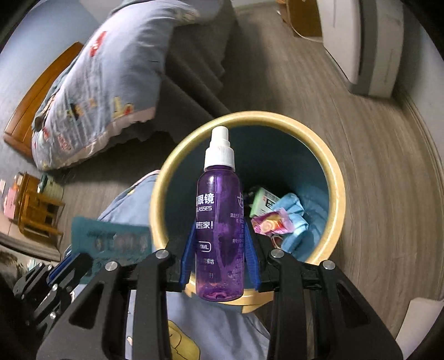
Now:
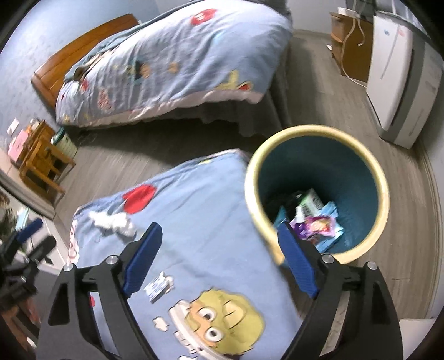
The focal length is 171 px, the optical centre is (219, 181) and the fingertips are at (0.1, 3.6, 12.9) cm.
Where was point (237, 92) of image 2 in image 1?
[125, 118]
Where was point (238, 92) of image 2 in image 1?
[125, 118]
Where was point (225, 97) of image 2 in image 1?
[124, 123]
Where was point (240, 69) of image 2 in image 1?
[119, 94]
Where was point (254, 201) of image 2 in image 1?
[157, 233]
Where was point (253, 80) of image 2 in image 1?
[132, 100]
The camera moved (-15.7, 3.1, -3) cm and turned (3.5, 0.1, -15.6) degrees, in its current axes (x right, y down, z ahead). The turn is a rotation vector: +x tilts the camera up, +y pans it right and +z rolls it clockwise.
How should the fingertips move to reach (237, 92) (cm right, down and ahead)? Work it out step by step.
Same point in image 1: (125, 118)
Lens distortion: too large to triangulate
Depth by eye ~ 27.9 cm
Right of the camera ~ 3.1 cm
Down from the camera ~ -16.2 cm
From the fingertips = (right, down, depth) - fingertips = (3.1, -16.2, 27.9) - (0.1, 3.6, 12.9) = (3.0, -19.8, 15.0) cm
Would the fingertips close on that exact spot? no
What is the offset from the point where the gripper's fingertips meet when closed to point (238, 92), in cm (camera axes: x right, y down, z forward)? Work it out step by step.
Same point in image 1: (125, 118)
Lens distortion: too large to triangulate
Depth by eye ~ 27.7 cm
Right of the camera ~ 3.3 cm
Down from the camera ~ -16.1 cm
From the fingertips = (right, down, depth) - fingertips = (3.3, -16.1, 27.7) - (0.1, 3.6, 12.9) = (3.2, -19.7, 14.8) cm
Would the fingertips close on that exact spot? no
